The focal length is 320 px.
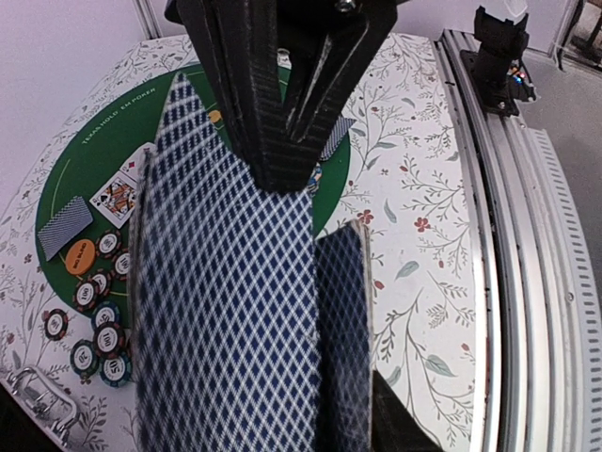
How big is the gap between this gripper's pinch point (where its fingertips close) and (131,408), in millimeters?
251

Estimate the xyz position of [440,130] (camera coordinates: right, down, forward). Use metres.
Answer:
(0.197, -0.127, 0.405)

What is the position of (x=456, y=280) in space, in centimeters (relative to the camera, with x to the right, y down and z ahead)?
(15.8, 5.8, 29.1)

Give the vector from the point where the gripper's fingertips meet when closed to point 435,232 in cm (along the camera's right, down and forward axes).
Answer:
(14.6, -4.1, 22.8)

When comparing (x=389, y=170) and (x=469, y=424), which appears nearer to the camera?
(x=469, y=424)

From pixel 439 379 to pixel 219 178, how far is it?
0.268 meters

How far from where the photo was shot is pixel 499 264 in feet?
1.026

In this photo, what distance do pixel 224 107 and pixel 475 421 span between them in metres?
0.303

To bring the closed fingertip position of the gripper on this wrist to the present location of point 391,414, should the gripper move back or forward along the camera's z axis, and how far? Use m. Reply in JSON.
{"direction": "back", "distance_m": 0.029}

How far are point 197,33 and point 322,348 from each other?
0.321 ft

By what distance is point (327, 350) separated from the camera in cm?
7.8

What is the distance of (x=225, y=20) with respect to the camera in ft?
0.242

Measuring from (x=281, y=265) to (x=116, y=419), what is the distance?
11.64 inches

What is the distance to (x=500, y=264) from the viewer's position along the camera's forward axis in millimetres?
309

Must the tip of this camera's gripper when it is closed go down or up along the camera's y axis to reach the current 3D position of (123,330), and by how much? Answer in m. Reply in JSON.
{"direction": "down", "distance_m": 0.058}

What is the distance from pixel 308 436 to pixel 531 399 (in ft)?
0.943

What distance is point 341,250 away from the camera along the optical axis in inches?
3.24

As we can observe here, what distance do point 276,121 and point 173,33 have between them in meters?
0.848

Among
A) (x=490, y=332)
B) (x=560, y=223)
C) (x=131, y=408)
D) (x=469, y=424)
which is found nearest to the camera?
(x=469, y=424)

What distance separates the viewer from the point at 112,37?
58.1cm

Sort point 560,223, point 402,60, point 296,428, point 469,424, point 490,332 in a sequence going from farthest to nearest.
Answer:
1. point 402,60
2. point 560,223
3. point 490,332
4. point 469,424
5. point 296,428

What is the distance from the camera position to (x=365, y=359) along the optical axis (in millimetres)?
66

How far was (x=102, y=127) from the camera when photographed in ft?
1.542

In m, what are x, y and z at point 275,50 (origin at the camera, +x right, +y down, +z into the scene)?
(-0.006, -0.044, 0.074)

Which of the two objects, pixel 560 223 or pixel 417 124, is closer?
pixel 560 223

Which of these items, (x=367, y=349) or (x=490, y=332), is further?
(x=490, y=332)

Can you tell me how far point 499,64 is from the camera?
0.409 metres
